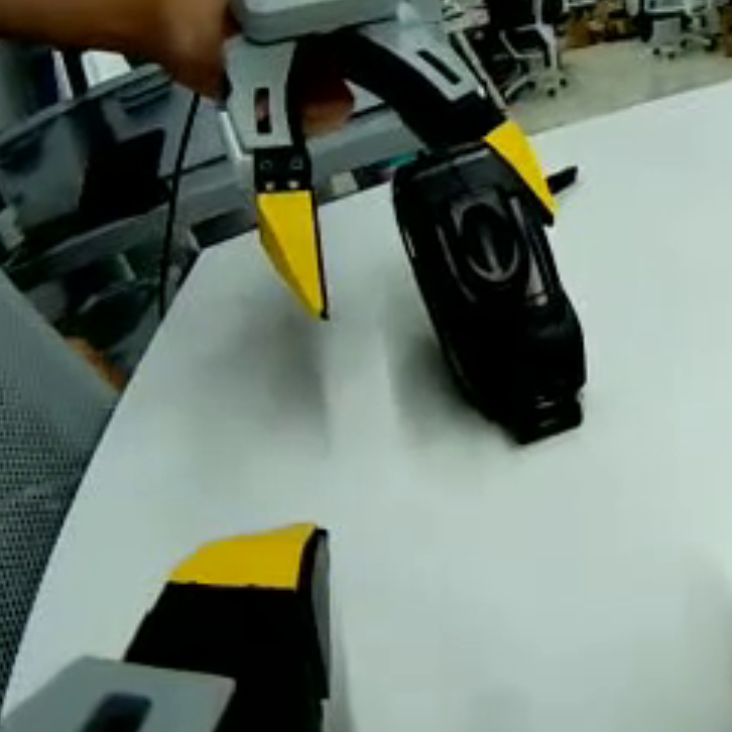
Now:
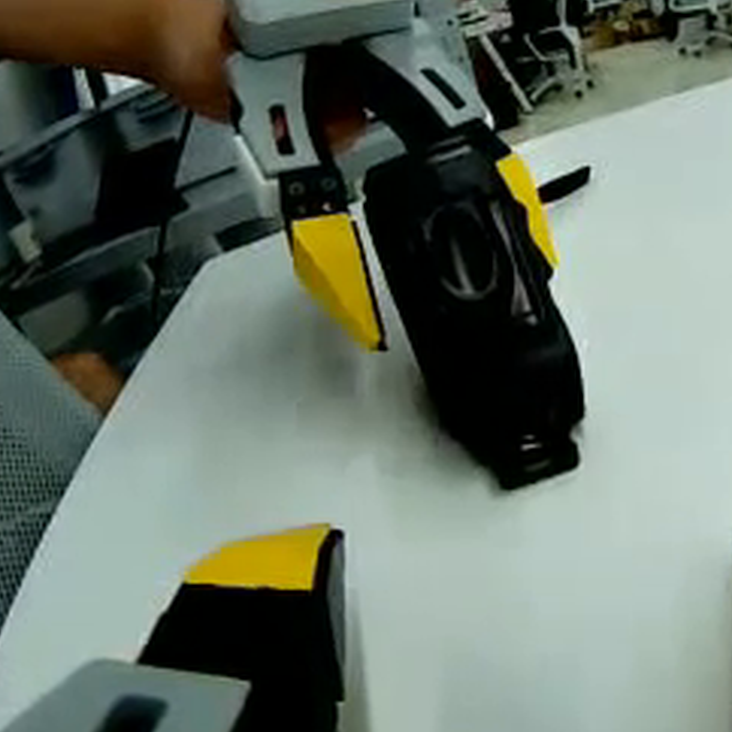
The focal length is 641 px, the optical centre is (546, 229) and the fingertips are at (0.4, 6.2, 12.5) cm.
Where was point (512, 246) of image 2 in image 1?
[529, 235]
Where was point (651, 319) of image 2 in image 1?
[643, 306]
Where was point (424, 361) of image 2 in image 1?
[446, 337]
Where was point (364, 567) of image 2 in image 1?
[349, 564]
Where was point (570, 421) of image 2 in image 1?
[575, 388]
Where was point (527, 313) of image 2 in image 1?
[539, 294]
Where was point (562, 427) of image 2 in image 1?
[570, 392]
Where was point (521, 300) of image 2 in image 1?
[535, 283]
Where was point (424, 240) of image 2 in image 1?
[455, 229]
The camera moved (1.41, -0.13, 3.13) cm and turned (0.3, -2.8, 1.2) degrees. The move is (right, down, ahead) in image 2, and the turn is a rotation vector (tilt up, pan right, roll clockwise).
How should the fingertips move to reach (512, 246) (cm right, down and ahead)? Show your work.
Match in image 1: (529, 235)
Lens distortion: small
With the camera's turn undone = (529, 235) rotated by (-0.3, 2.8, -1.2) degrees = (560, 238)
Shift in x = 560 − 512 = 48 px
Pixels from centre = 560 − 546 = 14 px
Depth = (focal length × move right − pixels from centre × move ahead) / shift = (641 × 1.41 − 14 × 3.13) / 48 = (903.81 − 43.82) / 48 = 859.99 / 48 = 17.9 cm
Right of the camera = (x − centre x) × depth / focal length = (512 − 546) × 17.9 / 641 = -0.9 cm
Down from the camera = (y − centre y) × depth / focal length = (246 − 229) × 17.9 / 641 = 0.5 cm
Offset = (right, down, depth) − fingertips = (-0.9, 0.5, 17.9) − (0.4, 6.2, 12.5) = (-1.3, -5.7, 5.4) cm
Between the fingers? no
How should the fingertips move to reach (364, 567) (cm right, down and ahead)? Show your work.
Match in image 1: (349, 564)
Lens distortion: too large to triangulate
Estimated depth ≈ 15.1 cm
Right of the camera ≈ -4.9 cm
Down from the camera ≈ 9.1 cm
Offset = (right, down, depth) − fingertips = (-4.9, 9.1, 15.1) − (0.4, 6.2, 12.5) = (-5.3, 2.9, 2.6) cm
Between the fingers? no
